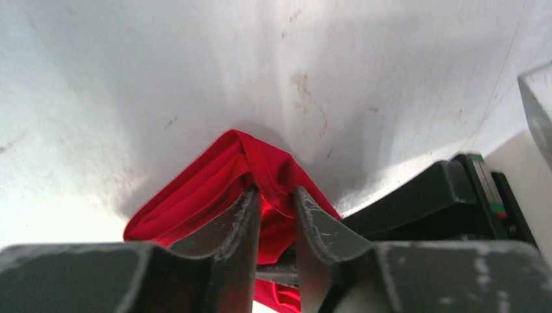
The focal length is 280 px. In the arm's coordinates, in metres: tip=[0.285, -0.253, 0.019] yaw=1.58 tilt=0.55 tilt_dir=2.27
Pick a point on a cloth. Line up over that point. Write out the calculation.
Cloth: pixel (242, 162)
Spot straight below the gripper: (274, 191)
Error right in the image: about -0.016 m
Error up in the image: about 0.022 m
Image right, in the arm's axes = (cos(yaw), sin(yaw)) = (cos(1.58), sin(1.58)) = (-0.009, 1.000)
Image up, in the arm's axes = (-sin(yaw), cos(yaw)) = (-1.000, -0.009)
Move = error right * image right + error up * image up = -0.016 * (-0.009, 1.000) + 0.022 * (-1.000, -0.009) = (-0.022, -0.016) m
Target = tip + move = (0.285, -0.253) + (-0.022, -0.016) = (0.263, -0.269) m
Distance to move = sqrt((-0.022)^2 + (-0.016)^2) = 0.027 m
Lined up before moving (within 0.02 m)? 0.027 >= 0.02, so no
